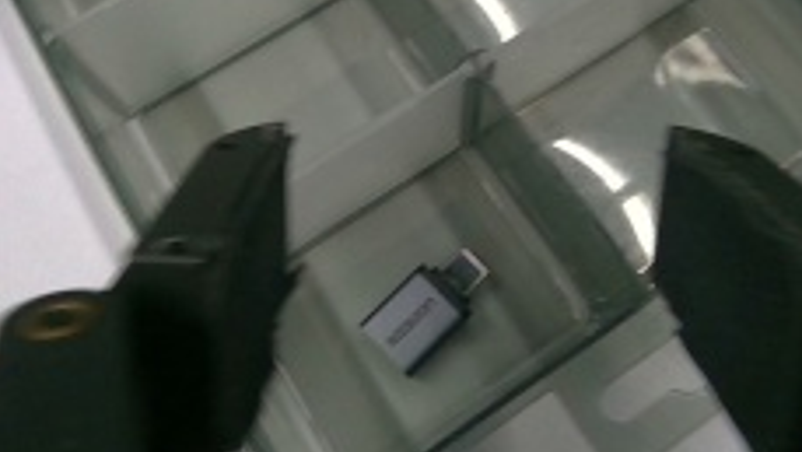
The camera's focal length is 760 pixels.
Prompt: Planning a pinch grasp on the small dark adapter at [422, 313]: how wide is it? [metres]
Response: 0.014 m

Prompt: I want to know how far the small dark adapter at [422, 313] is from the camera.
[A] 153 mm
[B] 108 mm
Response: [A] 153 mm

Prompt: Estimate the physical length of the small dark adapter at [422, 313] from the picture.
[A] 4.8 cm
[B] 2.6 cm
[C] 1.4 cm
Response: [B] 2.6 cm

